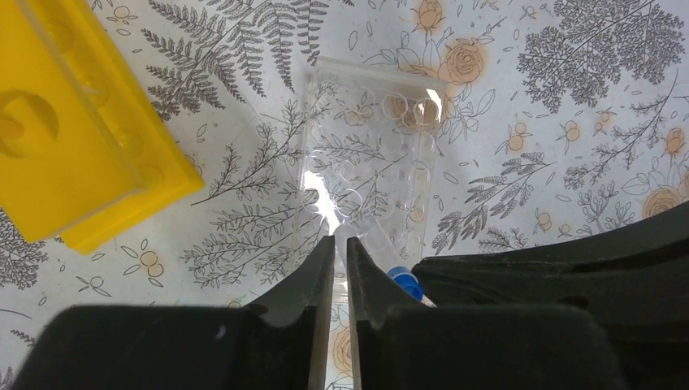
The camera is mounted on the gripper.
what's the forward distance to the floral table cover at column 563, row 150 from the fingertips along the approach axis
10.9 centimeters
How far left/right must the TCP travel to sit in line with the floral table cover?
right 16.1 centimeters
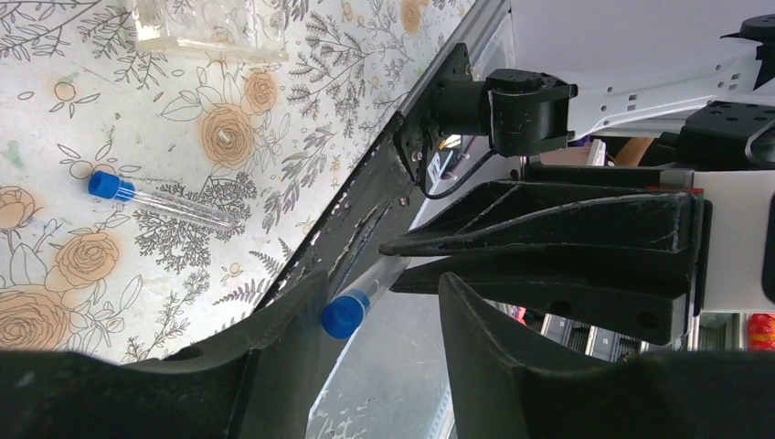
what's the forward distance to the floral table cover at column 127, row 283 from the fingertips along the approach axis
3.3 centimeters
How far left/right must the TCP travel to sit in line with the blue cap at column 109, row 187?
left 13.8 centimeters
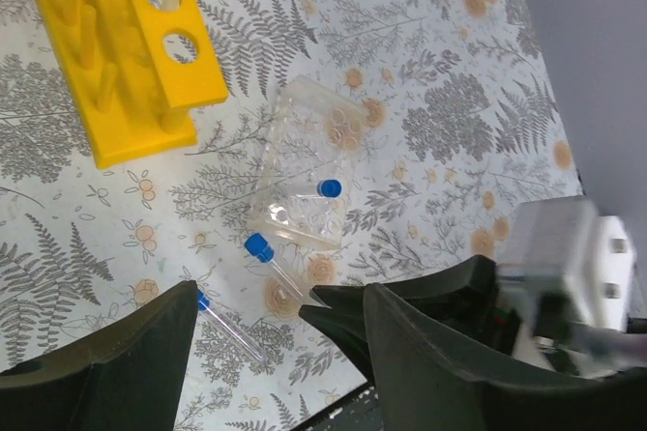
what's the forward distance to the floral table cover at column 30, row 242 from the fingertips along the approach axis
9.5 centimeters
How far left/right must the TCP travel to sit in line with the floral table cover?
left 17.2 centimeters
